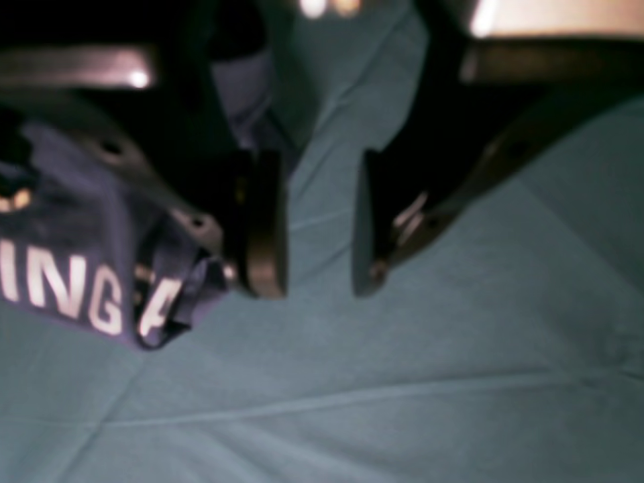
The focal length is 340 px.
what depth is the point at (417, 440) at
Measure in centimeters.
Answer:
Approximately 27 cm.
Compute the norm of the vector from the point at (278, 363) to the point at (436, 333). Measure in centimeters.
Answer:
Approximately 12 cm.
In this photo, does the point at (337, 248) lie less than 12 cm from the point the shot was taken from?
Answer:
No.
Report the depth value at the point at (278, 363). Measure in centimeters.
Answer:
Approximately 26 cm.
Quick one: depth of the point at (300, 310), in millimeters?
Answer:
Approximately 246 mm.
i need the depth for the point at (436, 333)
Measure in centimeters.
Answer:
Approximately 24 cm.
